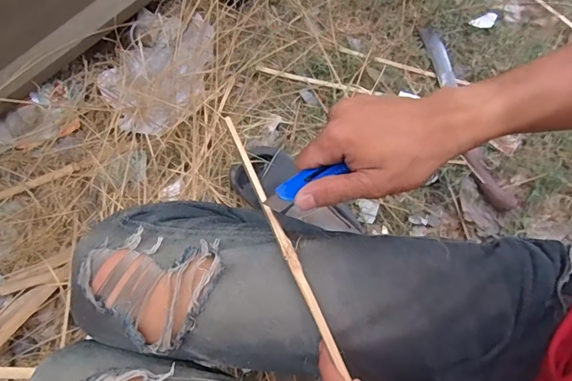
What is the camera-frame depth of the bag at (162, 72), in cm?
91.2
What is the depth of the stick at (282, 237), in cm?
35.5
